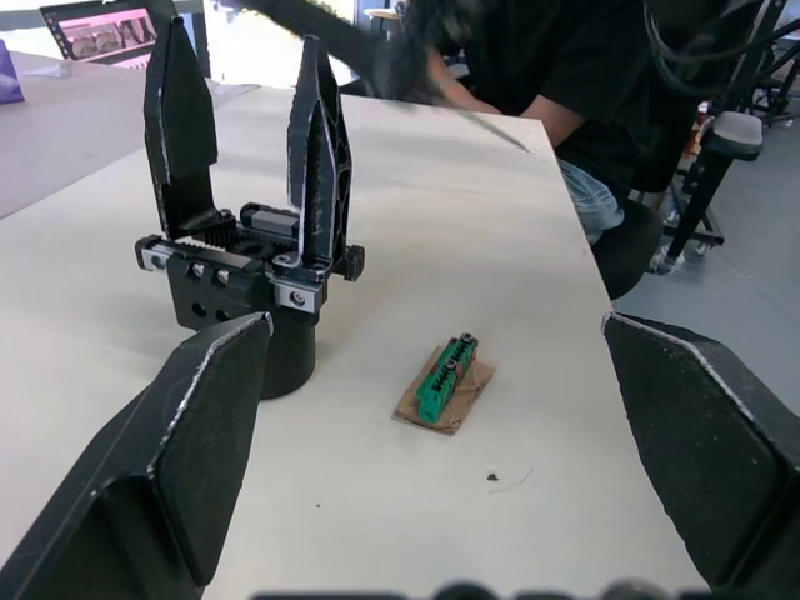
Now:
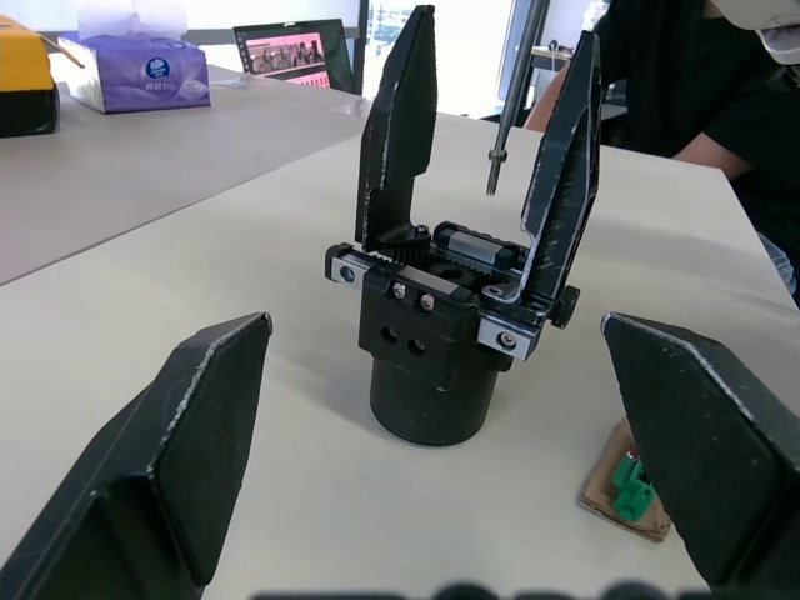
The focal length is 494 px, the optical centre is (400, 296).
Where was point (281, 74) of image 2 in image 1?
[108, 57]
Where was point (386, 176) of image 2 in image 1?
[171, 172]
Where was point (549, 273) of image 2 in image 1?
[322, 237]
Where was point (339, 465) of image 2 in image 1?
hidden
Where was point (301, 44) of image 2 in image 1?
[127, 22]
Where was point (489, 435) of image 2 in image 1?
[320, 380]
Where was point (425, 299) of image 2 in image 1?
[221, 274]
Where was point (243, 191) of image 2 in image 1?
[72, 192]
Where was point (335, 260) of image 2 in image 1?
[144, 251]
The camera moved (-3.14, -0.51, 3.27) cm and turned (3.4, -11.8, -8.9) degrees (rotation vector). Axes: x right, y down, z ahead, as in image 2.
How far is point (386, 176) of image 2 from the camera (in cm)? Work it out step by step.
Same point in image 1: (171, 172)
Lens distortion: small
With the camera's turn undone = (171, 172) rotated by (-3.4, 11.8, 8.9) degrees = (305, 186)
Disparity in x = 305 - 386 = -81 px
Pixels from centre = 305 - 400 = -95 px
Depth = (focal length * move right - pixels from centre * move ahead) / disparity = (494 * (-3.14) - (-95) * 3.27) / (-81) = (-1551.16 - (-310.65)) / (-81) = -1240.51 / (-81) = 15.3 cm
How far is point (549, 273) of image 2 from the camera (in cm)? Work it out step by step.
Same point in image 1: (322, 237)
Lens distortion: small
With the camera's turn undone = (322, 237) rotated by (-3.4, 11.8, 8.9) degrees = (432, 264)
Disparity in x = 432 - 549 = -117 px
Pixels from centre = 432 - 400 = 32 px
Depth = (focal length * move right - pixels from centre * move ahead) / disparity = (494 * (-3.14) - 32 * 3.27) / (-117) = (-1551.16 - 104.64) / (-117) = -1655.8 / (-117) = 14.2 cm
